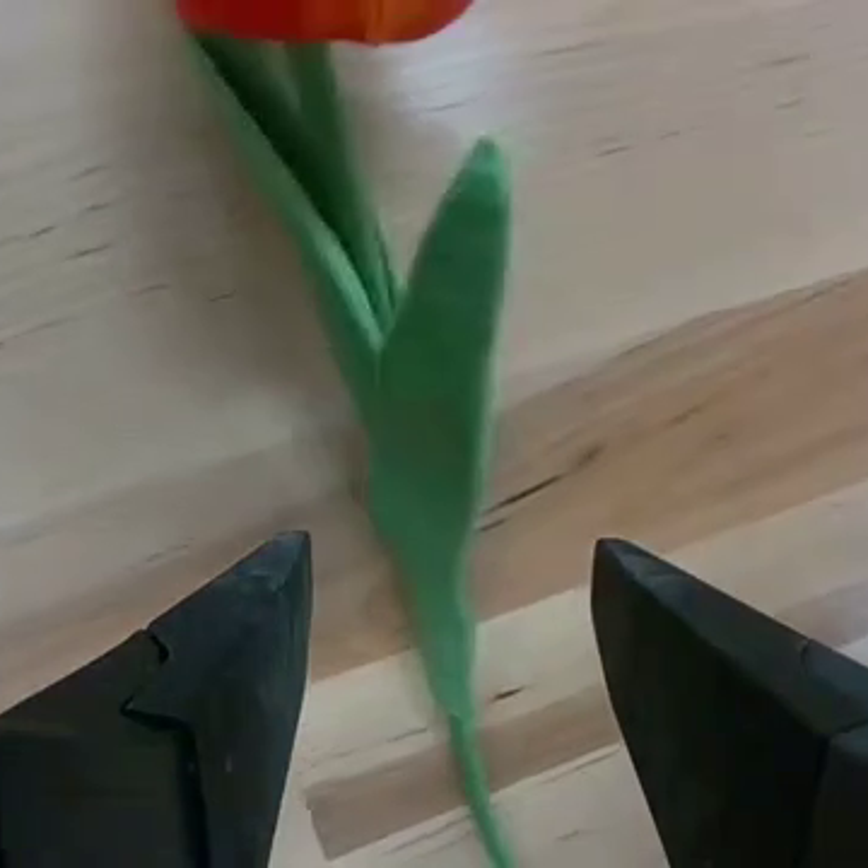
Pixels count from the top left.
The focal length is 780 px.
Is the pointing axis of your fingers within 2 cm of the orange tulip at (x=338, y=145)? No
